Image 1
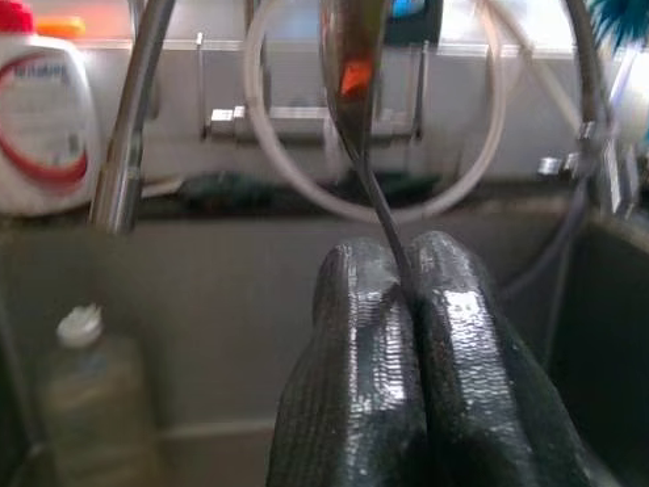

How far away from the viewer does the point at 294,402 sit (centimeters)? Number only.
6.2
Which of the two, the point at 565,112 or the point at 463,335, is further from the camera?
point at 565,112
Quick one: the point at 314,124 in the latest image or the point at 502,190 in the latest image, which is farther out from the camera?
point at 502,190 in the latest image
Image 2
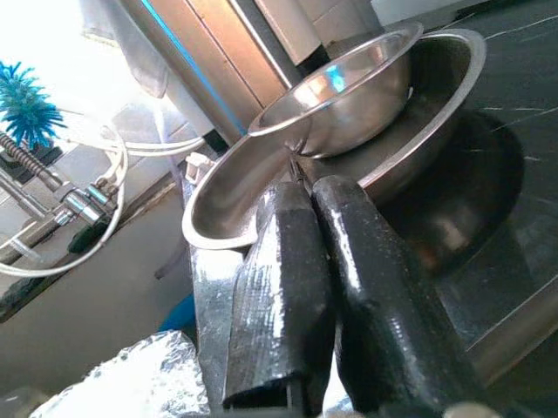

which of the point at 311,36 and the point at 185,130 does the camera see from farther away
point at 185,130
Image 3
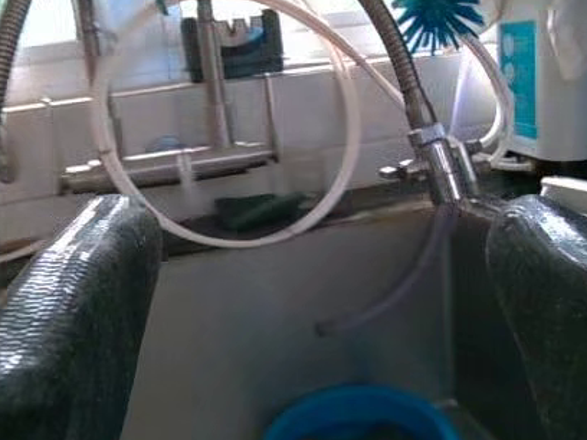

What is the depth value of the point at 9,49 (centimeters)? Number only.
31.7
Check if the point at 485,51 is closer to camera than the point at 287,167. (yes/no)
yes
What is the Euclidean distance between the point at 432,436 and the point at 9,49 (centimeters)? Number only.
42.6
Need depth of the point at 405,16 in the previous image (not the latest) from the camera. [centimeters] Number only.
42.9
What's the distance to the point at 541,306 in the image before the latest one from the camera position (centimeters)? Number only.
9.5
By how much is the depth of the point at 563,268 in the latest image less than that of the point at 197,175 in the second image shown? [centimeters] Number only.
29.3
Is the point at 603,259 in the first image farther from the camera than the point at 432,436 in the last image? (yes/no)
no
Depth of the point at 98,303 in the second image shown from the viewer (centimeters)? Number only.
54.5
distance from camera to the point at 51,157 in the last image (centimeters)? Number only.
47.5
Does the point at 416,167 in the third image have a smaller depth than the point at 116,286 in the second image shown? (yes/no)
yes
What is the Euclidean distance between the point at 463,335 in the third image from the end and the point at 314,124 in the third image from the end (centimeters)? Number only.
37.0
